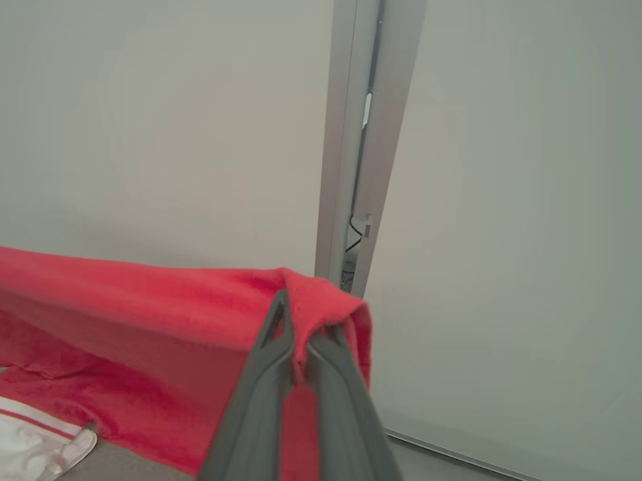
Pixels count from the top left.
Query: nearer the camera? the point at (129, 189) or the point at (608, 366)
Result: the point at (608, 366)
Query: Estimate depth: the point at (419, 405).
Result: ~0.501 meters
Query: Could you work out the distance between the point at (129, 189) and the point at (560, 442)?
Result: ~0.703 meters
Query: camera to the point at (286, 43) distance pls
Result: ~0.322 meters
